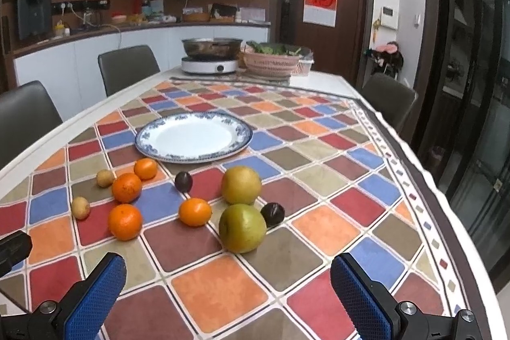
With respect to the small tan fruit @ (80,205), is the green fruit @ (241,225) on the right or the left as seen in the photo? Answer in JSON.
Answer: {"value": "right"}
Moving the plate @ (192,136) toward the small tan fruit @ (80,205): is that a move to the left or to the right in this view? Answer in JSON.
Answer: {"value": "left"}
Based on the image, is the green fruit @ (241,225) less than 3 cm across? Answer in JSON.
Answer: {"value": false}
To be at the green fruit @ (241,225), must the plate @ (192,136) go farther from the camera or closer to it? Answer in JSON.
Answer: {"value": "closer"}
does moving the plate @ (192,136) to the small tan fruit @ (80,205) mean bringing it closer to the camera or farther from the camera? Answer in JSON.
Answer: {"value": "closer"}
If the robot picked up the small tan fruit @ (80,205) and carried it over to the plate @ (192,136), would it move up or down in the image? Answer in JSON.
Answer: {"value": "up"}
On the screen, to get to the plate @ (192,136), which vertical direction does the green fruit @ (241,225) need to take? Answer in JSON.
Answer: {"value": "up"}
